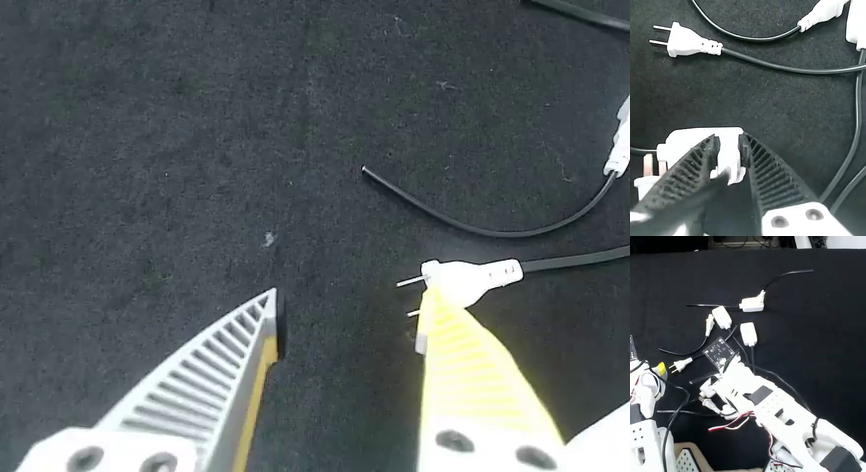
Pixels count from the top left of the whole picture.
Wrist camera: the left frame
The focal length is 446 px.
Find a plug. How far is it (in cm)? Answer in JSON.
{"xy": [462, 277], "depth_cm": 17.8}
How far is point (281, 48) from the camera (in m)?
0.220
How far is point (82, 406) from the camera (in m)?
0.175
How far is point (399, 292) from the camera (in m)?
0.187
